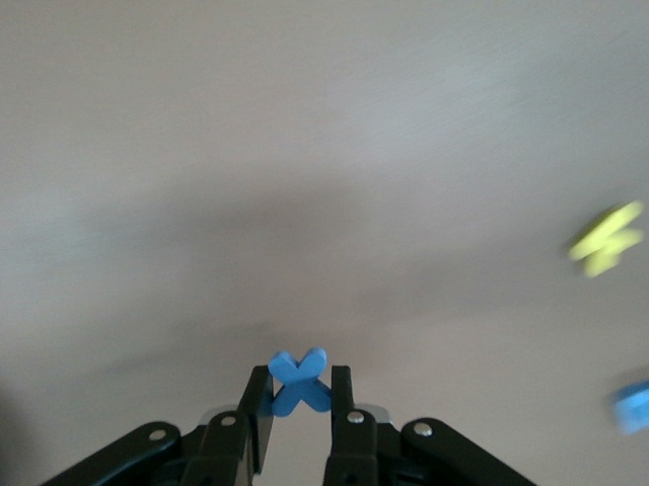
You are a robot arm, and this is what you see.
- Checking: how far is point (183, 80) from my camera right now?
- 202 millimeters
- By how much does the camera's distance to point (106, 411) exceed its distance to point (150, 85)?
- 36 millimeters
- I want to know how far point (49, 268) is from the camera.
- 221 millimeters
